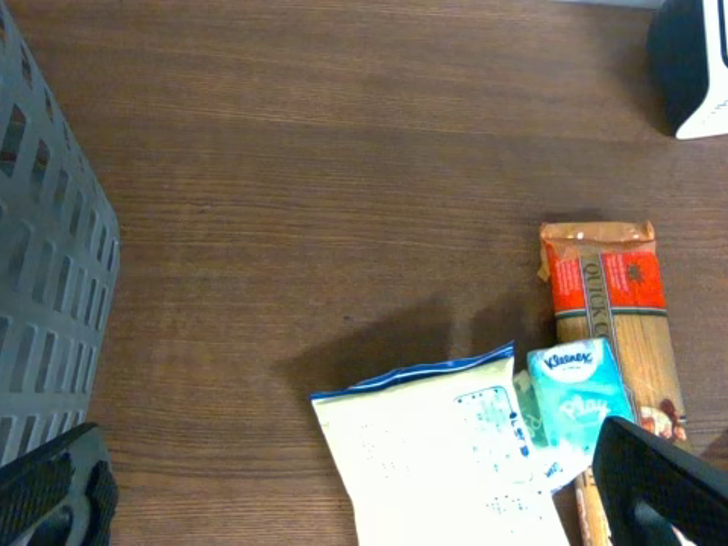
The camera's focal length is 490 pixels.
The actual distance between the spot at x=155, y=235 and the spot at x=615, y=273 is close to 0.343 m.
Measured point to point, the spot at x=14, y=122 and the spot at x=114, y=294 are 0.181 m apart.
The spot at x=528, y=445 lies at roughly 0.317 m from the camera.
The camera is separated from the spot at x=615, y=273 by 0.365 m.
